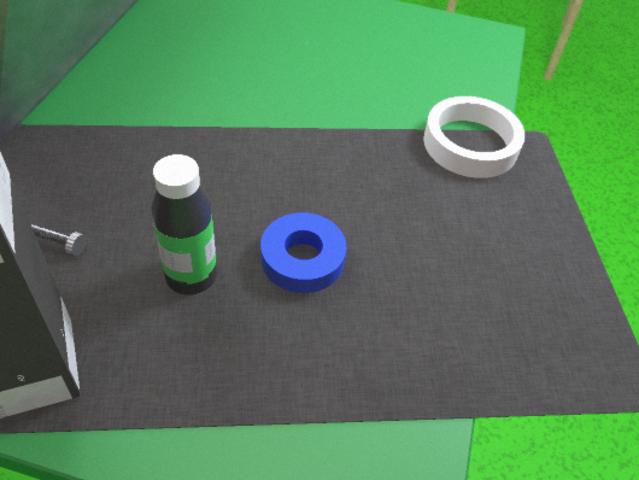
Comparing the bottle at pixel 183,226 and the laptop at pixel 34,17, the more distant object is the laptop.
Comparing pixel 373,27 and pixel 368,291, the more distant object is pixel 373,27.
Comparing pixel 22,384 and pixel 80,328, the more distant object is pixel 80,328.
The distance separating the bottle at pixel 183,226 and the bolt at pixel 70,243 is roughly 125 mm.
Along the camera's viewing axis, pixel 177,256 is 478 mm out.
